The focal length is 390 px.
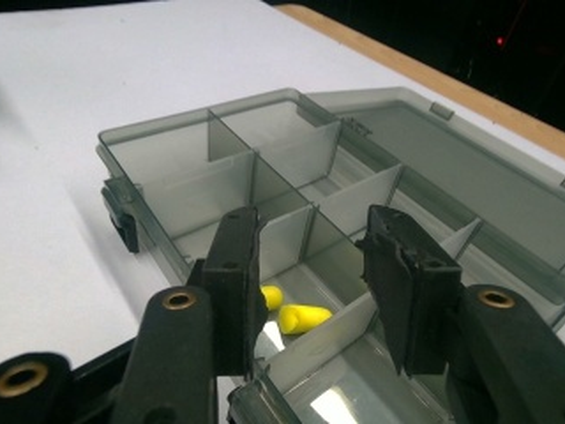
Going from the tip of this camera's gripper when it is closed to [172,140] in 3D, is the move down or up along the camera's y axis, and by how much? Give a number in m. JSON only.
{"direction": "up", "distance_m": 0.048}

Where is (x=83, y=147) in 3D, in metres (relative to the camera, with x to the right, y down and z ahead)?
(-0.133, -0.043, 0.256)

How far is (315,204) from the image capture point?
17.4cm

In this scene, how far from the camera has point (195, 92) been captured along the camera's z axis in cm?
32.7

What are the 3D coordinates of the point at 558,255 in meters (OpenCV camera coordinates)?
(0.164, 0.026, 0.228)

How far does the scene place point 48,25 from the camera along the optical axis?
0.392m

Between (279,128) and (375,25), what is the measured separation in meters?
1.362

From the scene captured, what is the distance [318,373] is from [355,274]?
4.4 centimetres

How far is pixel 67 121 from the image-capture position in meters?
0.276

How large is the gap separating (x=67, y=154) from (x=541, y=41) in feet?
6.523

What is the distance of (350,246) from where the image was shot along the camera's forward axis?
0.162m

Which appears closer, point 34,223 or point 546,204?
point 34,223

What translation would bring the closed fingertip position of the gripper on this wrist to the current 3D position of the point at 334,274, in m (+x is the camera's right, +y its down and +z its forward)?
(0.016, 0.023, 0.068)

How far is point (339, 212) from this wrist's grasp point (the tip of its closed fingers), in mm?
85

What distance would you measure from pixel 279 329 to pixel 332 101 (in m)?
0.197

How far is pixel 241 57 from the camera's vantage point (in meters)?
0.392

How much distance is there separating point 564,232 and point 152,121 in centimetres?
26.0

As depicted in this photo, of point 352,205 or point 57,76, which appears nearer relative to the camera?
point 352,205

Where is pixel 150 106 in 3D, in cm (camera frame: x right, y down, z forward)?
(-10.4, -8.3, 30.3)

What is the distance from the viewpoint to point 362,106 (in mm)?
320

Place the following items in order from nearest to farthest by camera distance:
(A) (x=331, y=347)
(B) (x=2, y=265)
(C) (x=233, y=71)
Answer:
(A) (x=331, y=347), (B) (x=2, y=265), (C) (x=233, y=71)

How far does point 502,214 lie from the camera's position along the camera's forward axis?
25.3 centimetres

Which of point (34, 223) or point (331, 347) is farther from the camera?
point (34, 223)

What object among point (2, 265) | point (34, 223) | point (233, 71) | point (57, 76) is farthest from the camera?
point (233, 71)

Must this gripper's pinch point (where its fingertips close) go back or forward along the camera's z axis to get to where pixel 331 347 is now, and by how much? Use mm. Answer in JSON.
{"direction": "forward", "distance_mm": 40}

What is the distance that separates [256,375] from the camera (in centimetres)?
11.5

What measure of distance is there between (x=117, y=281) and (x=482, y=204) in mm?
231
